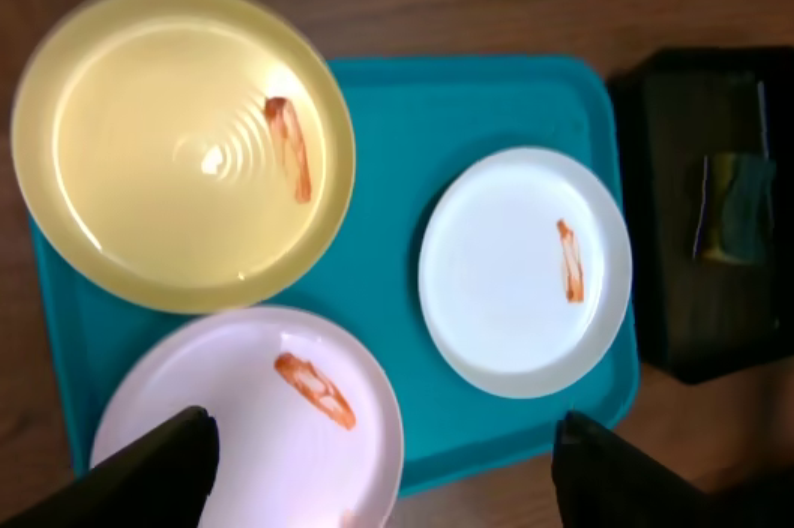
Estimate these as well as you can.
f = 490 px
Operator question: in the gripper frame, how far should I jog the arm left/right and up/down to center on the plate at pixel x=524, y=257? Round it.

It's 0.11 m right and 0.09 m down.

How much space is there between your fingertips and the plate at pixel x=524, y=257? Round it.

I'd put it at 0.31 m.

